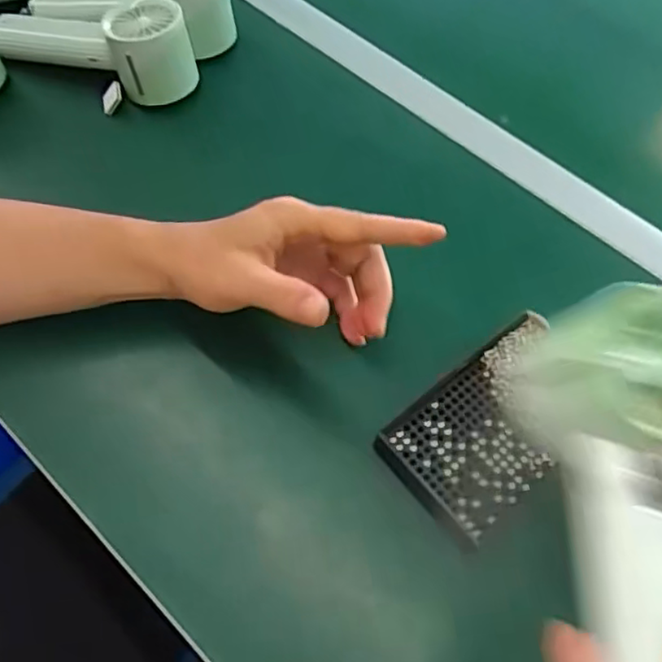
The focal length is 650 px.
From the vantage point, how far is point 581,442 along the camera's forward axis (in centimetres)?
25.3

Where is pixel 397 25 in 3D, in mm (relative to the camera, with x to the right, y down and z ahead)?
(151, -694, 1455)

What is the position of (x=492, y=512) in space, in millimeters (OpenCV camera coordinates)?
(94, 106, 382)

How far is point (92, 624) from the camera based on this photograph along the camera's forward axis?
0.545 meters

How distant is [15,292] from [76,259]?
0.151 feet

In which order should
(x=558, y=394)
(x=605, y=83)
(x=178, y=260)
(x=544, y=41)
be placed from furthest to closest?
(x=605, y=83) → (x=544, y=41) → (x=178, y=260) → (x=558, y=394)

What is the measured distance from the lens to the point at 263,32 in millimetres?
596

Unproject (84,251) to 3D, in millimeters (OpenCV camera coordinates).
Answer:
(-147, -47, 388)

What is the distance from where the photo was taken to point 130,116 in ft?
1.799

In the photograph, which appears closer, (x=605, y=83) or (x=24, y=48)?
(x=24, y=48)

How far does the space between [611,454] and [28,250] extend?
0.331 m

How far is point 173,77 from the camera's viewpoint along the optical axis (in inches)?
20.33

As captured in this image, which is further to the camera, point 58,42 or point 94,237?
point 58,42

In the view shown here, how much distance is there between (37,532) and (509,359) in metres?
0.426

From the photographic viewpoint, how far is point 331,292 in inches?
17.65

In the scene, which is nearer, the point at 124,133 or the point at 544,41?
the point at 124,133

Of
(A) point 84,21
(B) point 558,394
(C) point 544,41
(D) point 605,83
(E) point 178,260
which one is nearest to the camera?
(B) point 558,394

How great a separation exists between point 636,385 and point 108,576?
46.7 centimetres

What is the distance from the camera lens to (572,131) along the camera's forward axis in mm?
1627

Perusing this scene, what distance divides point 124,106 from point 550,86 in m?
1.194

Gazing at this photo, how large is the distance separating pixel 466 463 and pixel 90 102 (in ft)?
1.380

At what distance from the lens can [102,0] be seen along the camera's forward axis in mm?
557

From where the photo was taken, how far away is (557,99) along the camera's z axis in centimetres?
150.1
